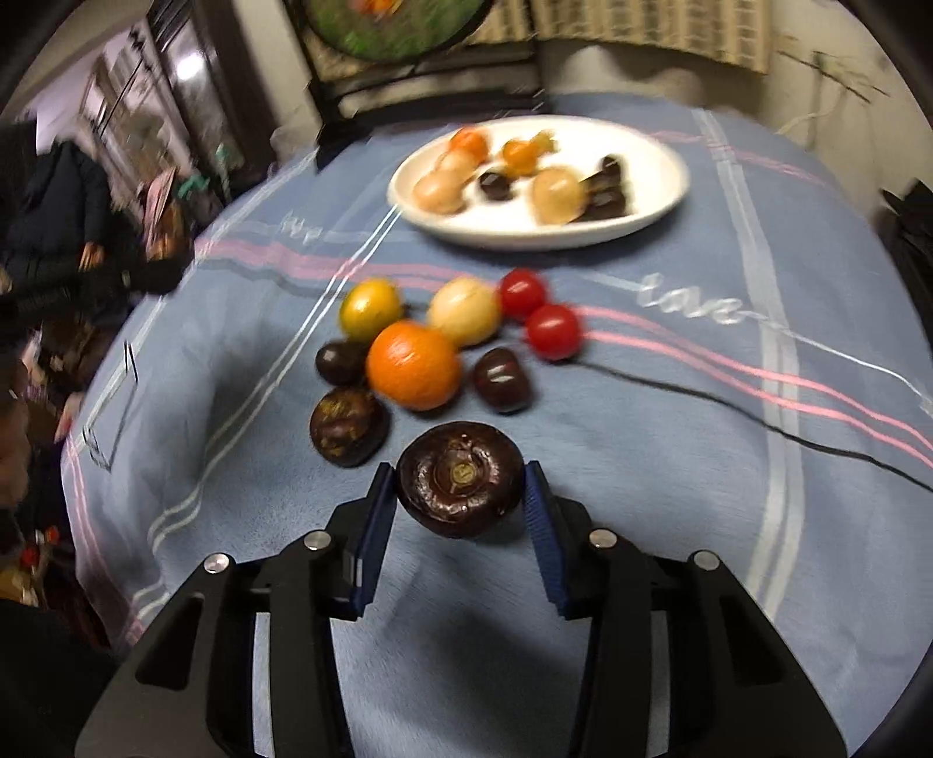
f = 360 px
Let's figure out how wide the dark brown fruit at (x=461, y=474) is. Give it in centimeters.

around 4 cm

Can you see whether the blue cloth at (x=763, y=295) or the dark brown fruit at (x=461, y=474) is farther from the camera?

the blue cloth

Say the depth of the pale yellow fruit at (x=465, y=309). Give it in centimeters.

around 18 cm

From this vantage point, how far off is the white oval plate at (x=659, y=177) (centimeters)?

around 24 cm

